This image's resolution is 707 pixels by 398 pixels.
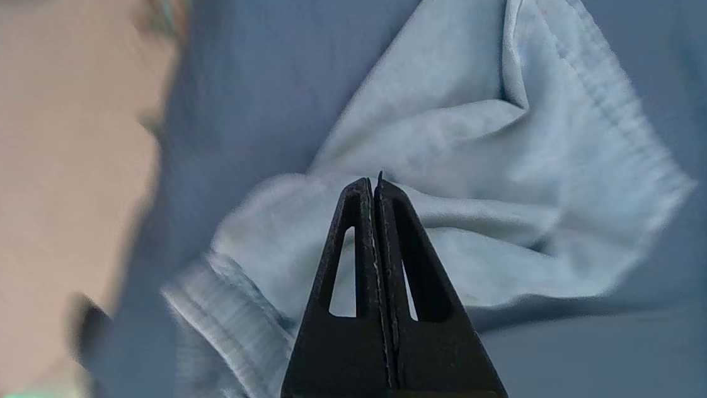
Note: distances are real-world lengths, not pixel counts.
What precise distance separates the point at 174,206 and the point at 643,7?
0.534m

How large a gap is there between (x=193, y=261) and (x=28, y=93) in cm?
94.3

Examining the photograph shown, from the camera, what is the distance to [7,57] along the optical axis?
93.3 centimetres

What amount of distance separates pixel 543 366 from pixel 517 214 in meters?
0.138

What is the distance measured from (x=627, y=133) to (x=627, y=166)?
3.5 cm

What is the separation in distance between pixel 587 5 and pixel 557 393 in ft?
1.287

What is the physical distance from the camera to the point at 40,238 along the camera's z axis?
893 millimetres

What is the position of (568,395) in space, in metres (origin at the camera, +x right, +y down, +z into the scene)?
(0.193, 0.177, 0.369)

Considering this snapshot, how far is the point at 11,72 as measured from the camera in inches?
36.64

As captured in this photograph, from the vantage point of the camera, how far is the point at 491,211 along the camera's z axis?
0.349m

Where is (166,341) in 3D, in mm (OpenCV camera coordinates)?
(-146, 112, 311)

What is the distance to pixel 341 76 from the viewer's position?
34.6cm

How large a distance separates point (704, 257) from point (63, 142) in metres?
1.184

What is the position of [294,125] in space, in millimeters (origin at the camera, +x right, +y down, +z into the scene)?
(-48, -60, 335)

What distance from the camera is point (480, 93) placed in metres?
0.387

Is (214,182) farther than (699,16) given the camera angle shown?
No

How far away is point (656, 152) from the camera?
0.434 meters

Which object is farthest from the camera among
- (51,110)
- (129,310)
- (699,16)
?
(51,110)

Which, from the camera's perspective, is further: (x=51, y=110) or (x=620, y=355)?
(x=51, y=110)

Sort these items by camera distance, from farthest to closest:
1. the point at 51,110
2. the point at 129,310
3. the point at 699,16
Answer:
the point at 51,110
the point at 699,16
the point at 129,310

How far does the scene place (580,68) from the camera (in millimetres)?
422

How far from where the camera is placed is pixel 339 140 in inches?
13.04
